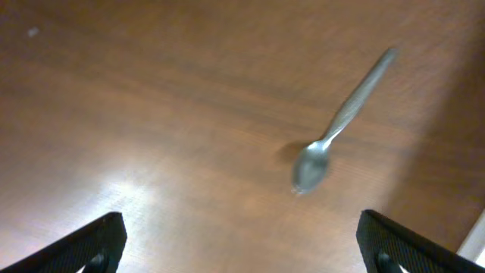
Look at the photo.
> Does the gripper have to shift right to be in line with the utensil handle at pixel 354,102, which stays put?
yes
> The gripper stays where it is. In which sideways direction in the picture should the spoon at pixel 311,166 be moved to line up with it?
left
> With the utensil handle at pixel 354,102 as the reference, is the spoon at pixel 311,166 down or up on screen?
down
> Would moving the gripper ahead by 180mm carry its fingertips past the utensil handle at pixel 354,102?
yes
